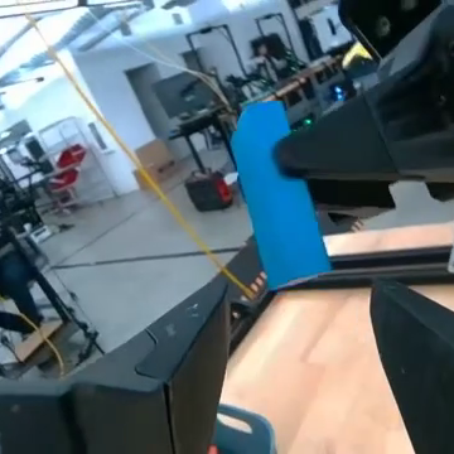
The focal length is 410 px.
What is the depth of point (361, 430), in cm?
40.1
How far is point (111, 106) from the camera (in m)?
5.81
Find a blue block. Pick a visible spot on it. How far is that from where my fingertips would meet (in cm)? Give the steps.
Where the fingertips would meet: at (298, 302), depth ≈ 11.0 cm
Blue block: at (291, 250), depth ≈ 14.0 cm
Forward = object depth - fingertip depth = 14.0 - 11.0 = 3.0 cm
Right of the fingertips ≈ 0.1 cm
Down from the fingertips ≈ -1.3 cm
Total distance = sqrt(forward^2 + right^2 + down^2) = sqrt(3.0^2 + 0.1^2 + (-1.3)^2) = 3.3 cm
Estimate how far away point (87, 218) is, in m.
6.09
